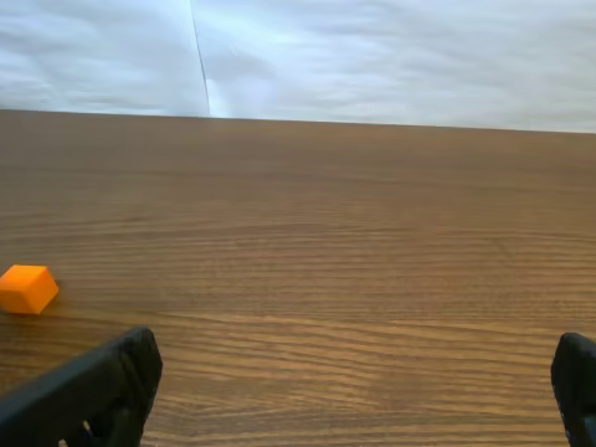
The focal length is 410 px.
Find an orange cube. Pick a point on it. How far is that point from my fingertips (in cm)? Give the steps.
Where the fingertips would meet: pixel (355, 352), depth ≈ 9.9 cm
Orange cube: pixel (24, 288), depth ≈ 30.1 cm
Forward = object depth - fingertip depth = 30.1 - 9.9 = 20.2 cm
Right of the fingertips ≈ -24.7 cm
Down from the fingertips ≈ 1.5 cm
Straight-line distance = sqrt(forward^2 + right^2 + down^2) = sqrt(20.2^2 + (-24.7)^2 + 1.5^2) = 31.9 cm
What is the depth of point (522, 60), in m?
0.567
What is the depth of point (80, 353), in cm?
28.4
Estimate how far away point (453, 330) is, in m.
0.315
